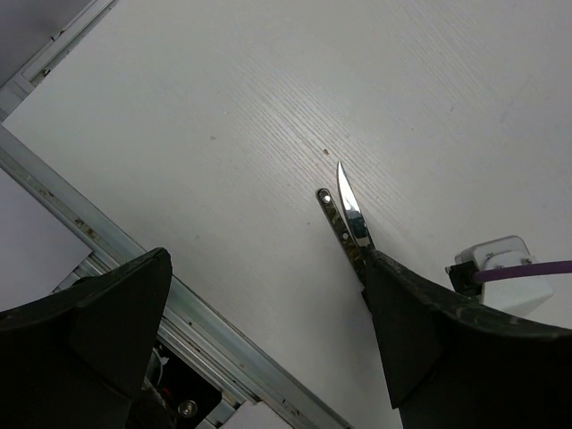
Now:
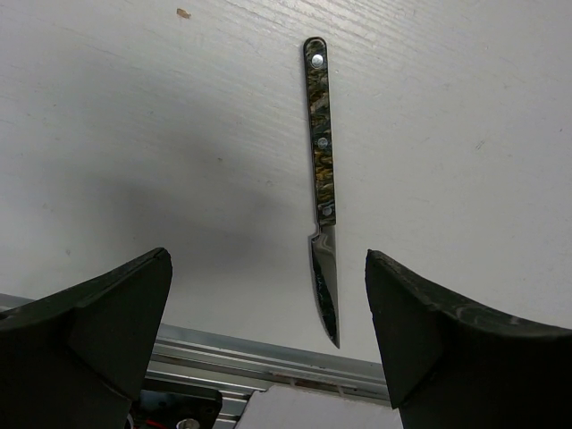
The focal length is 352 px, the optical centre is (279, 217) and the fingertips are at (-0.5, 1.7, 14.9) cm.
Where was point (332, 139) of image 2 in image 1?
[350, 232]
